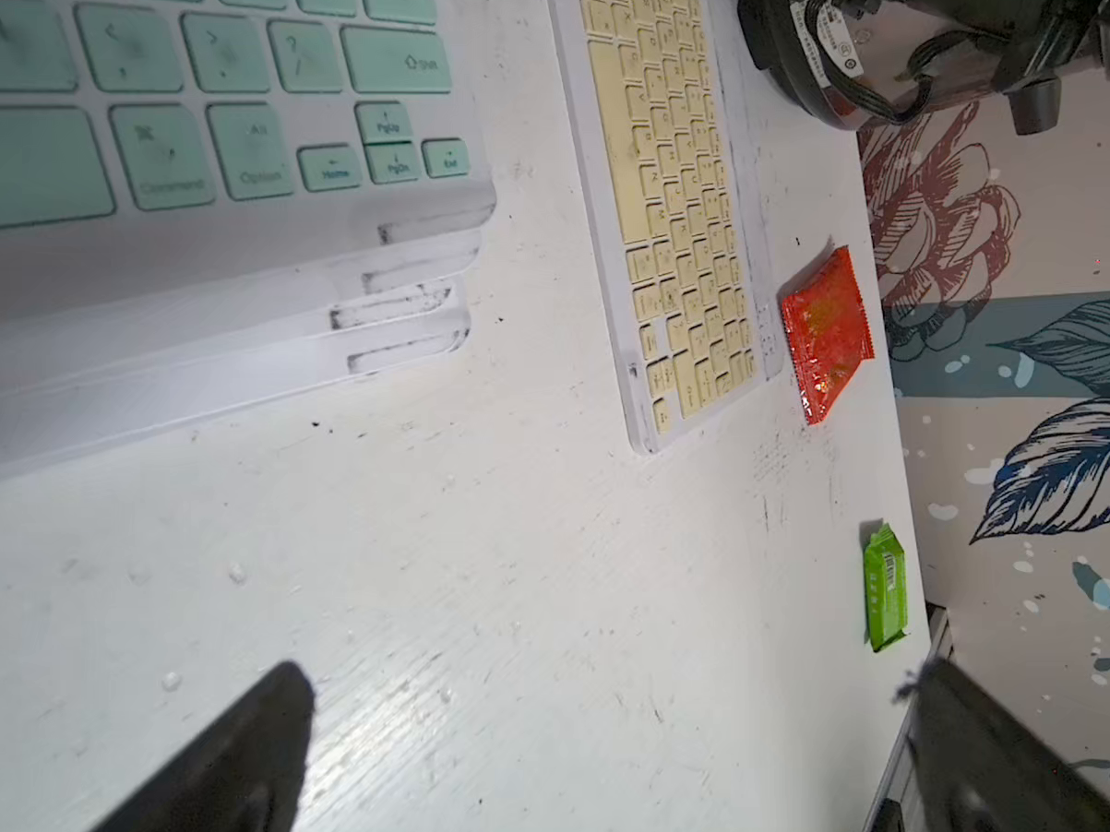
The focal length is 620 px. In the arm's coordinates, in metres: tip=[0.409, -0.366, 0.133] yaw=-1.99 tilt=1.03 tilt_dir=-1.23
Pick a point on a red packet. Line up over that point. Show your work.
Red packet: pixel (824, 331)
Going straight down, the gripper lands at: (285, 582)
Offset right in the image ~ 0.332 m
Offset up in the image ~ 0.104 m
Image right, in the arm's axes = (cos(yaw), sin(yaw)) = (cos(-1.99), sin(-1.99)) = (-0.407, -0.913)
Image up, in the arm's axes = (-sin(yaw), cos(yaw)) = (0.913, -0.407)
Move = offset right * image right + offset up * image up = 0.332 * (-0.407, -0.913) + 0.104 * (0.913, -0.407) = (-0.040, -0.345) m
Target = tip + move = (0.409, -0.366) + (-0.040, -0.345) = (0.369, -0.711) m
Length of the move = sqrt((-0.040)**2 + (-0.345)**2) = 0.347 m
Lined up already (within 0.02 m)? 0.347 >= 0.02, so no
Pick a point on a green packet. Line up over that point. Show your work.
Green packet: pixel (885, 587)
Going straight down, the gripper lands at: (285, 582)
Offset right in the image ~ 0.430 m
Offset up in the image ~ -0.066 m
Image right, in the arm's axes = (cos(yaw), sin(yaw)) = (cos(-1.99), sin(-1.99)) = (-0.407, -0.913)
Image up, in the arm's axes = (-sin(yaw), cos(yaw)) = (0.913, -0.407)
Move = offset right * image right + offset up * image up = 0.430 * (-0.407, -0.913) + (-0.066) * (0.913, -0.407) = (-0.235, -0.366) m
Target = tip + move = (0.409, -0.366) + (-0.235, -0.366) = (0.174, -0.732) m
Length of the move = sqrt((-0.235)**2 + (-0.366)**2) = 0.435 m
Lined up already (within 0.02 m)? 0.435 >= 0.02, so no
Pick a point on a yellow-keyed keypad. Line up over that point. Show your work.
Yellow-keyed keypad: pixel (662, 128)
Going straight down, the gripper lands at: (285, 582)
Offset right in the image ~ 0.160 m
Offset up in the image ~ 0.179 m
Image right, in the arm's axes = (cos(yaw), sin(yaw)) = (cos(-1.99), sin(-1.99)) = (-0.407, -0.913)
Image up, in the arm's axes = (-sin(yaw), cos(yaw)) = (0.913, -0.407)
Move = offset right * image right + offset up * image up = 0.160 * (-0.407, -0.913) + 0.179 * (0.913, -0.407) = (0.098, -0.219) m
Target = tip + move = (0.409, -0.366) + (0.098, -0.219) = (0.507, -0.585) m
Length of the move = sqrt(0.098**2 + (-0.219)**2) = 0.240 m
Lined up already (within 0.02 m)? 0.240 >= 0.02, so no
